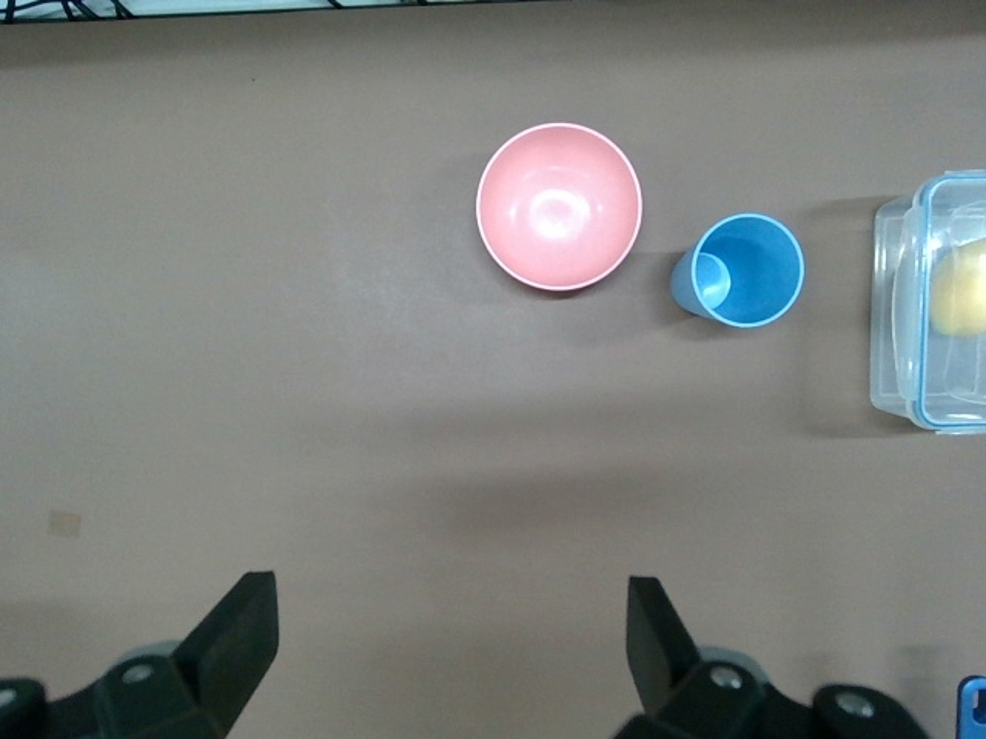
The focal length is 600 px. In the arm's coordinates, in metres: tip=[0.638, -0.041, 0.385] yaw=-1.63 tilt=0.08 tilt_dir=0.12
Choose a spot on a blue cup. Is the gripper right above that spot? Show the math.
Blue cup: pixel (741, 277)
Spot straight below the gripper: (488, 423)
Offset right in the picture ≈ 0.222 m
Offset up in the picture ≈ 0.125 m
Picture right, in the arm's axes = (cos(yaw), sin(yaw)) = (cos(-1.63), sin(-1.63)) = (-0.059, -0.998)
Picture up, in the arm's axes = (-sin(yaw), cos(yaw)) = (0.998, -0.059)
Move = offset right × picture right + offset up × picture up = 0.222 × (-0.059, -0.998) + 0.125 × (0.998, -0.059) = (0.112, -0.229) m
New position = tip + move = (0.638, -0.041) + (0.112, -0.229) = (0.750, -0.270) m
Distance to move = √(0.112² + (-0.229)²) = 0.255 m
Lined up (within 0.02 m)? 0.255 ≥ 0.02, so no
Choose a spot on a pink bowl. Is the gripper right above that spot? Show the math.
Pink bowl: pixel (560, 207)
Spot straight below the gripper: (488, 423)
Offset right in the picture ≈ 0.068 m
Offset up in the picture ≈ 0.191 m
Picture right, in the arm's axes = (cos(yaw), sin(yaw)) = (cos(-1.63), sin(-1.63)) = (-0.059, -0.998)
Picture up, in the arm's axes = (-sin(yaw), cos(yaw)) = (0.998, -0.059)
Move = offset right × picture right + offset up × picture up = 0.068 × (-0.059, -0.998) + 0.191 × (0.998, -0.059) = (0.187, -0.079) m
New position = tip + move = (0.638, -0.041) + (0.187, -0.079) = (0.825, -0.120) m
Distance to move = √(0.187² + (-0.079)²) = 0.203 m
Lined up (within 0.02 m)? 0.203 ≥ 0.02, so no
